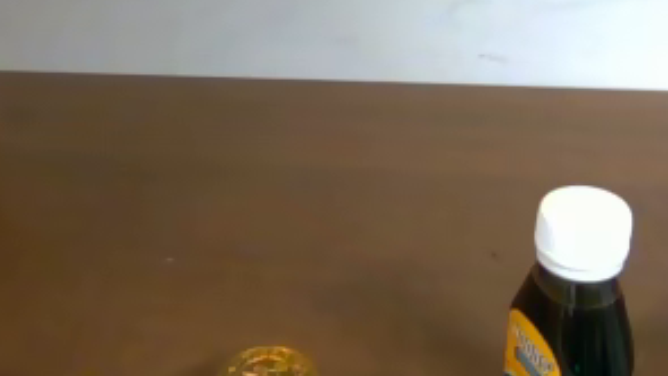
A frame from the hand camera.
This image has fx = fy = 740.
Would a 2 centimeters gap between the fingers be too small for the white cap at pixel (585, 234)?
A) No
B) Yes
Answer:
B
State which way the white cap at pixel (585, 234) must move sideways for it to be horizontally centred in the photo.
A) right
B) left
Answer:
B
